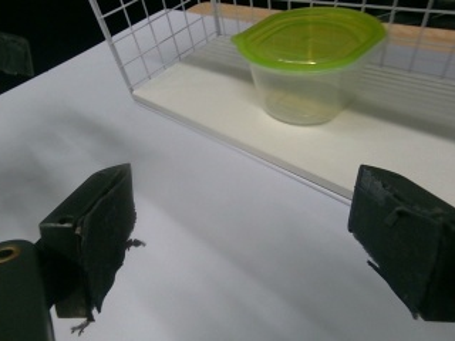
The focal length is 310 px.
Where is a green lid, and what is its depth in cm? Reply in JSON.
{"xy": [313, 39], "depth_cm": 25.9}
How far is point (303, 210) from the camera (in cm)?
21.8
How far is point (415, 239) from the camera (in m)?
0.071
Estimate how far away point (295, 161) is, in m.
0.233
